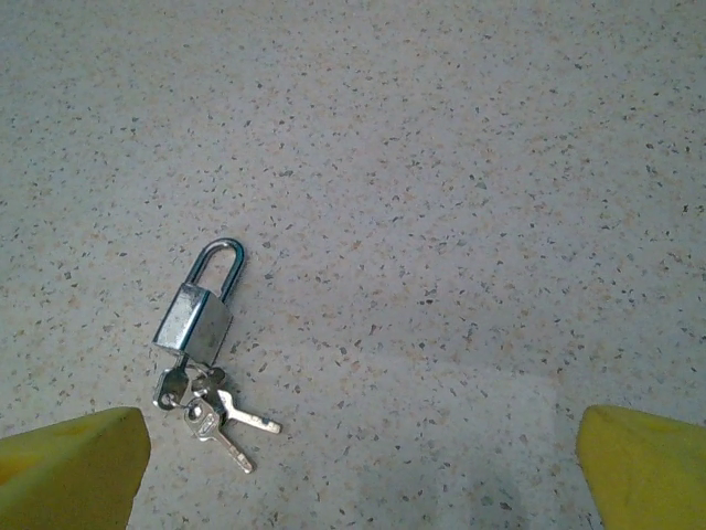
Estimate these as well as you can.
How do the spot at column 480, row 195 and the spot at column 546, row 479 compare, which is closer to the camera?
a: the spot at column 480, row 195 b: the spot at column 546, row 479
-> b
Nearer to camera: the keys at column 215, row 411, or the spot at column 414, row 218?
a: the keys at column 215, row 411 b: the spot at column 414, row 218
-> a
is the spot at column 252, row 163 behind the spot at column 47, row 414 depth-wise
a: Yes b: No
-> a
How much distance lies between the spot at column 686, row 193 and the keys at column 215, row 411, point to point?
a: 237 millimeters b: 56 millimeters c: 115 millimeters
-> a
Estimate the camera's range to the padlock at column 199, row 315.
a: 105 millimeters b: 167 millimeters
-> b
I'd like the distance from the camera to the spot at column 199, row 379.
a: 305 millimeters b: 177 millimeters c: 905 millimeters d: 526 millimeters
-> b
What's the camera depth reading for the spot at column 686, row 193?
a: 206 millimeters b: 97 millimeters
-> a
